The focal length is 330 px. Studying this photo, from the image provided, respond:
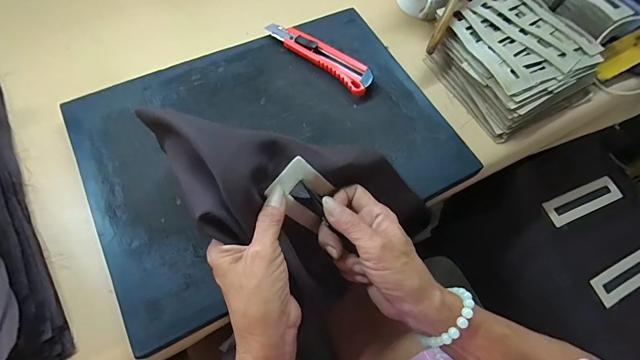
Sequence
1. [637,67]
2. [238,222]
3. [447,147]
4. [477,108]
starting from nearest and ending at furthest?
[238,222] < [447,147] < [477,108] < [637,67]

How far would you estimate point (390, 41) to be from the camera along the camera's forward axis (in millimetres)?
503

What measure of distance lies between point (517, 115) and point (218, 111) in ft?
1.178

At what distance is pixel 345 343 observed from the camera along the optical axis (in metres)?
0.491

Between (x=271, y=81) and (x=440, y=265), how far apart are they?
1.543ft

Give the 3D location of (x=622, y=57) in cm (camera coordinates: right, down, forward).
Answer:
(43.9, -17.7, 48.2)

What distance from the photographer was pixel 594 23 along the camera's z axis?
45.9cm

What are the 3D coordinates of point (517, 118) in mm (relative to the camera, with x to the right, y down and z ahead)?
(241, -75, 405)

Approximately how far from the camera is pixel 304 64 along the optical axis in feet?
1.405

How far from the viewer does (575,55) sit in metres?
0.432

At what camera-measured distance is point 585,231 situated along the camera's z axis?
0.538 metres

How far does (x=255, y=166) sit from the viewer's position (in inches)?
9.75

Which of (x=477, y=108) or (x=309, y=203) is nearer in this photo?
(x=309, y=203)

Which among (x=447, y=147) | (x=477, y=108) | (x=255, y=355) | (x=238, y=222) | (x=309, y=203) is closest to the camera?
(x=255, y=355)

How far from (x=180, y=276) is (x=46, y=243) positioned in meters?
0.155

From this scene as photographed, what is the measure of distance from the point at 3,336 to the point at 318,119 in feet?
1.149

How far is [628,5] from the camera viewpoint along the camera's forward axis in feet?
1.487

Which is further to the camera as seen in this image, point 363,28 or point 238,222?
point 363,28

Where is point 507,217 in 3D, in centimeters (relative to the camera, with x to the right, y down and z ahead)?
(33.5, 6.7, 59.2)

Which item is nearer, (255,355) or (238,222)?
(255,355)

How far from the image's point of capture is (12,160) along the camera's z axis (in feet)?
1.221

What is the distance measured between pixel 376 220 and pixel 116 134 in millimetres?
300

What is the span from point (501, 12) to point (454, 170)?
0.256m
